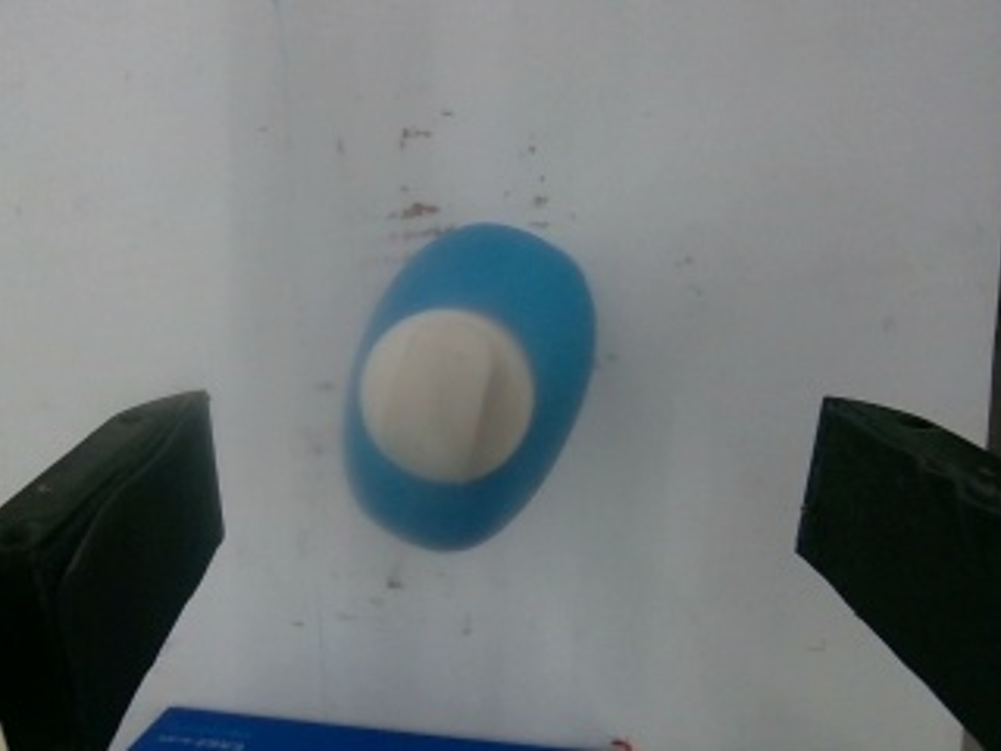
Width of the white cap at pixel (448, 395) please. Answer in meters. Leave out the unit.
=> 0.032
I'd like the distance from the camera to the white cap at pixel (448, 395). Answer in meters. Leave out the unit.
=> 0.117
